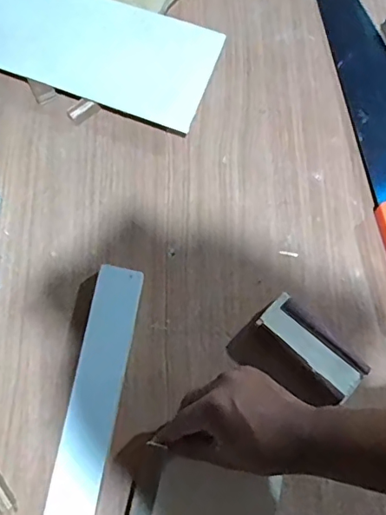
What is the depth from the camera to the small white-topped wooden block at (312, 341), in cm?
49.0
